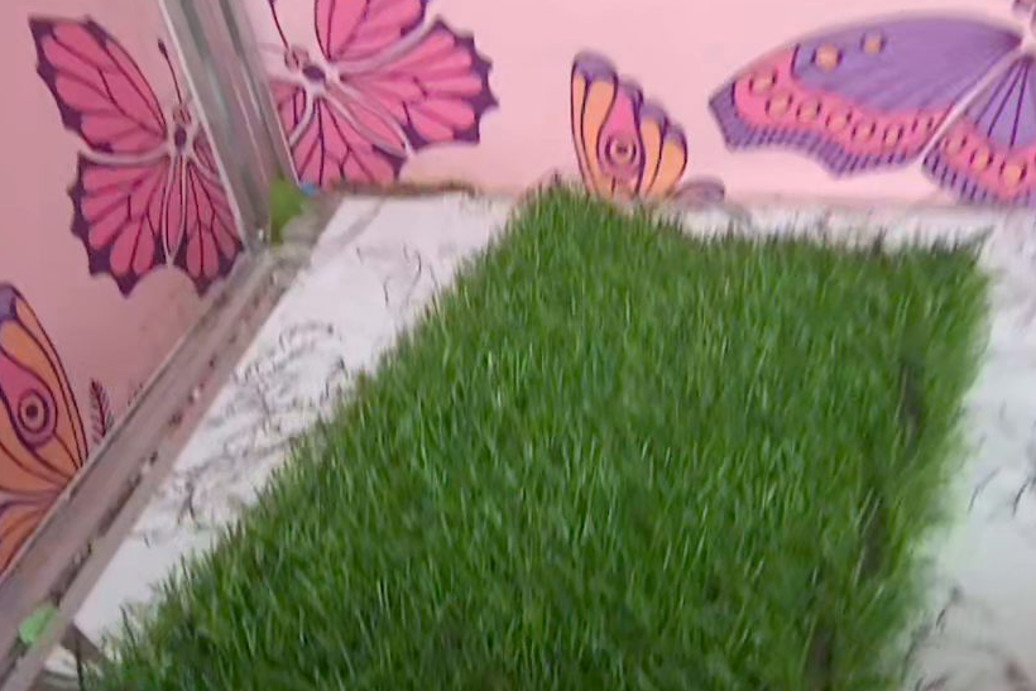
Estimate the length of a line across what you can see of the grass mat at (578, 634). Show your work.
Actual size ≈ 23.3 cm
Edges: (175, 579), (901, 678)
Apparent size = √((901 - 175)² + (678 - 579)²) = 733 px
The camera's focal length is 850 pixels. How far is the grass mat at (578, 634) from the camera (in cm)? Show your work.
Depth = focal length × actual size / apparent size = 850 × 23.3 / 733 = 27.0 cm
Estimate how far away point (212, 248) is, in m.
0.555
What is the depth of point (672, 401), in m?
0.333
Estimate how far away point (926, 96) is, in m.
0.455
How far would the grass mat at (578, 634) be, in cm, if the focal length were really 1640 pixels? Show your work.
Depth = focal length × actual size / apparent size = 1640 × 23.3 / 733 = 52.1 cm
